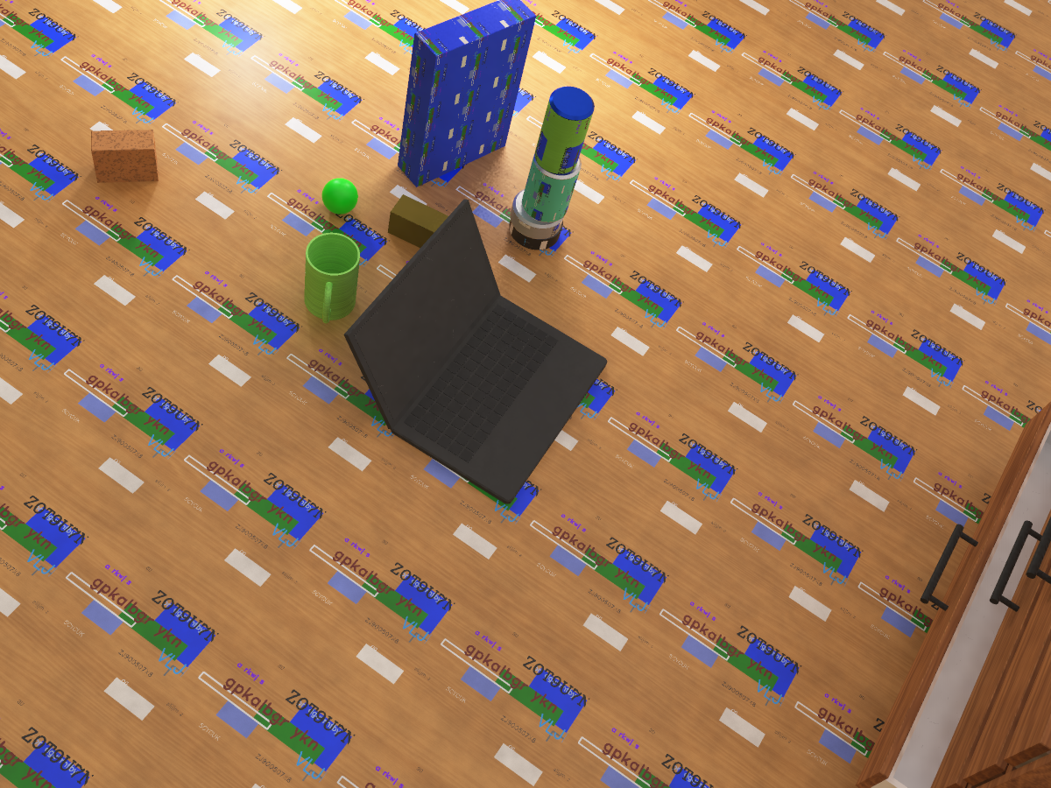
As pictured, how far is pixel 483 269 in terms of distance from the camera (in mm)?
1772

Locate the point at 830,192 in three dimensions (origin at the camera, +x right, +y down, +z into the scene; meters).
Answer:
(0.548, -0.362, 2.094)

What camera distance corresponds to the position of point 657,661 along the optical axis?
1.572m

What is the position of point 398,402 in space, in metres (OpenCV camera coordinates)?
(-0.181, 0.012, 1.667)

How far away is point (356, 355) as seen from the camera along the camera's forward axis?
157.2 centimetres

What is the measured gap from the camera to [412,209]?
6.010 feet

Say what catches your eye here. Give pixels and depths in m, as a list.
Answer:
- box (124, 156): 1.775 m
- can (548, 193): 1.781 m

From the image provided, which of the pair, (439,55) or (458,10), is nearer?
(439,55)

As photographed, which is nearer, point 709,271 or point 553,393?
point 553,393

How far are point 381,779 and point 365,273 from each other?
2.523ft

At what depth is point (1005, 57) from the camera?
238.7 centimetres

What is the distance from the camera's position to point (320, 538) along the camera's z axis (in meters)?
1.576

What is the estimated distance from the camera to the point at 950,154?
2.204 m

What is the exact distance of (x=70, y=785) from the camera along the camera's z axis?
1361 millimetres

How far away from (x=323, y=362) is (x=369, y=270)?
0.187m

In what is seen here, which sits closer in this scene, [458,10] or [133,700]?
[133,700]

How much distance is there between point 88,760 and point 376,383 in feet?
1.946

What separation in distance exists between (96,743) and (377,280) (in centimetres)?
78.1
